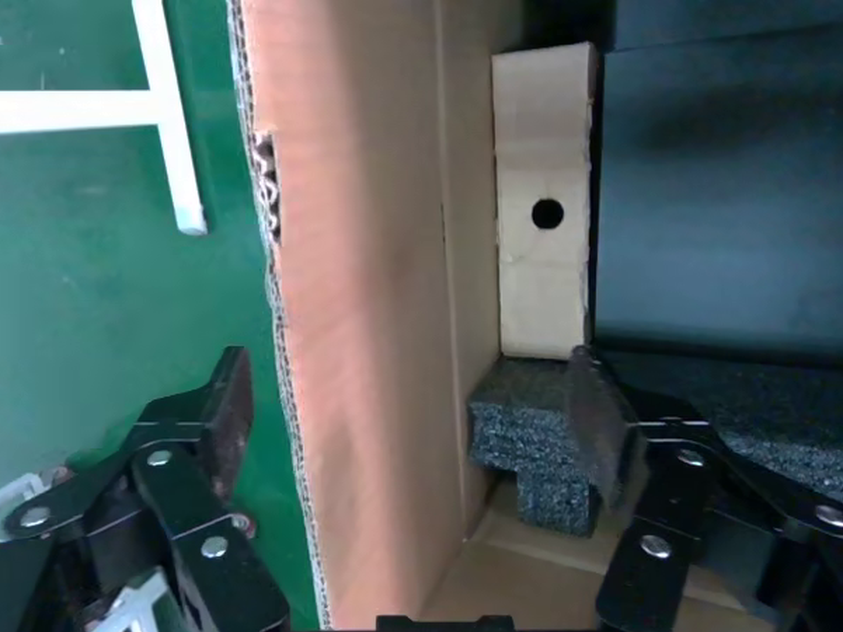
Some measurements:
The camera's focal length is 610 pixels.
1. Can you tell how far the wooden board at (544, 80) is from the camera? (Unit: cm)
32.0
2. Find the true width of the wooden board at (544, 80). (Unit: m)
0.050
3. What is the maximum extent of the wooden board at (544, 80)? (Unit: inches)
6.9
